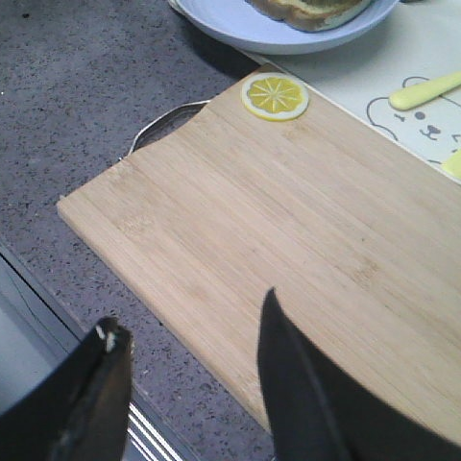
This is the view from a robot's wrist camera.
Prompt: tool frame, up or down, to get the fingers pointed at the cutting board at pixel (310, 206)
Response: down

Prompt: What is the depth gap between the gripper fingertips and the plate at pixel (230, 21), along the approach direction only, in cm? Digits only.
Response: 42.1

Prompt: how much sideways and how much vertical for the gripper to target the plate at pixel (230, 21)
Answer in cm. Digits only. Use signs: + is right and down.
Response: [4.3, -8.9]

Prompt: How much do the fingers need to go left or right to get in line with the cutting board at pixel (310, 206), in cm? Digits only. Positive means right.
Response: 9.1

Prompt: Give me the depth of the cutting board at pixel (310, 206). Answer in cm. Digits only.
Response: 35.2

